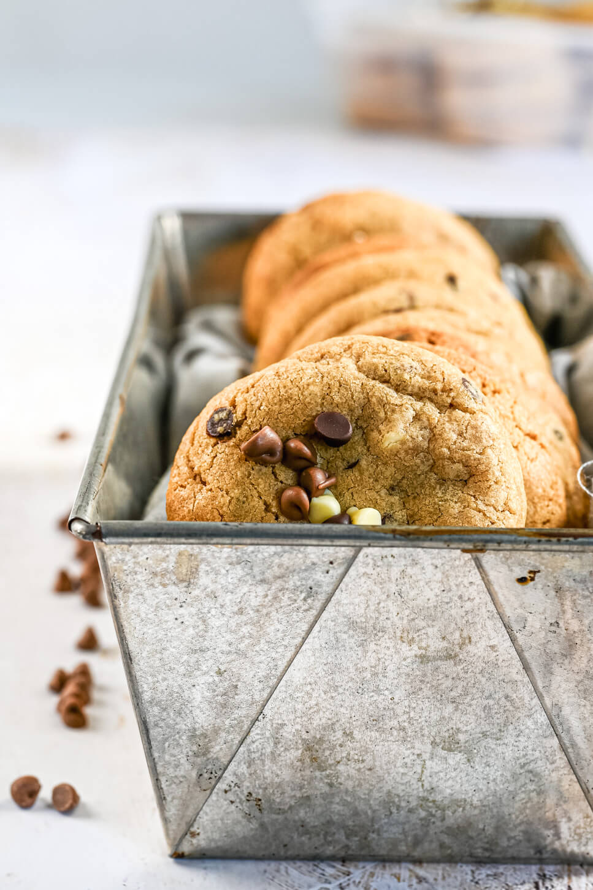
> Quick one: is the stack of cookies seen at (381, 384) under 1 inch wide?
nope
> From the camera, how far is the stack of cookies seen at (381, 384)? I need it in inches.
11.0 inches
